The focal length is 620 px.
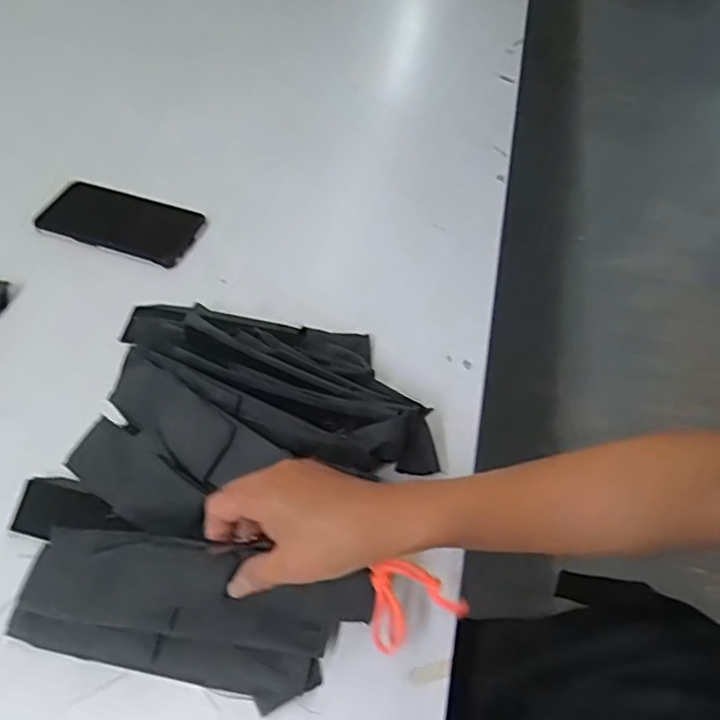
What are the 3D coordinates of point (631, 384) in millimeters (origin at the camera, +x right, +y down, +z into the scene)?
(658, 60, 1508)

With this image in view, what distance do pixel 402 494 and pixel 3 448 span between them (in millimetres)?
335

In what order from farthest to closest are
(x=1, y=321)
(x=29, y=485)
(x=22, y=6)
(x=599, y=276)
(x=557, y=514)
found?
(x=599, y=276) → (x=22, y=6) → (x=1, y=321) → (x=29, y=485) → (x=557, y=514)

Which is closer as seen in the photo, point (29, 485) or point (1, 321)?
point (29, 485)

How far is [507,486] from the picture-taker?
1.170 ft

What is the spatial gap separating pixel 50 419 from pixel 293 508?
267 millimetres

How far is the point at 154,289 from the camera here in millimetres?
592

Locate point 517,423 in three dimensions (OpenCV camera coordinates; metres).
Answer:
(0.417, 0.168, 1.641)

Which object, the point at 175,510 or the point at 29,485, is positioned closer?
the point at 175,510

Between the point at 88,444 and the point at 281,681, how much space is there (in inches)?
8.09

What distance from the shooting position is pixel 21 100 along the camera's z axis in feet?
3.750

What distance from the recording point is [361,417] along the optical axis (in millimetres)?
459

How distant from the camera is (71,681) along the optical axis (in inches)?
15.57

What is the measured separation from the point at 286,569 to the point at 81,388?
273 millimetres

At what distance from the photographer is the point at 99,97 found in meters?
1.170

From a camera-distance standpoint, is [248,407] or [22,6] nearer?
[248,407]

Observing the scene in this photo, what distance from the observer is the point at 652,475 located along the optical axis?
0.351 m

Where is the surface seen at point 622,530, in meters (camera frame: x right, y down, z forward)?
(0.145, 0.095, 0.344)

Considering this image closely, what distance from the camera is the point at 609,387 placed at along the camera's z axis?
153.0cm

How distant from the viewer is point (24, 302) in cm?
59.3

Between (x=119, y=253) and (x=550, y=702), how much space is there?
21.70 inches

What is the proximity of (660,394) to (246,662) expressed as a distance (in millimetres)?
1332

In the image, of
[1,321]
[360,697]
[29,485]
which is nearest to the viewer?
[360,697]
